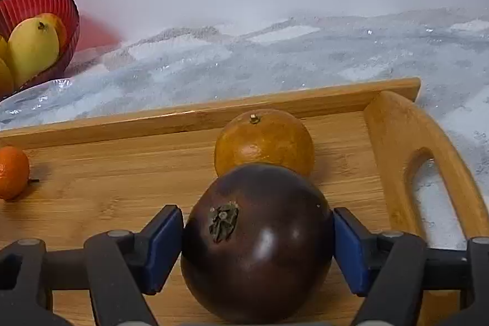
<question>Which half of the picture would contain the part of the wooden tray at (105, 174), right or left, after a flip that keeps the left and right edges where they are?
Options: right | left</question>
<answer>left</answer>
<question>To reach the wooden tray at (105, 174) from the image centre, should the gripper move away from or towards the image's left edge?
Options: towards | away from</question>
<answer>towards</answer>
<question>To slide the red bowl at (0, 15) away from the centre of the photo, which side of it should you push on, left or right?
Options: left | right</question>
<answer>right</answer>
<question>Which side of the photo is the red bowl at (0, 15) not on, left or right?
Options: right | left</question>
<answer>right</answer>
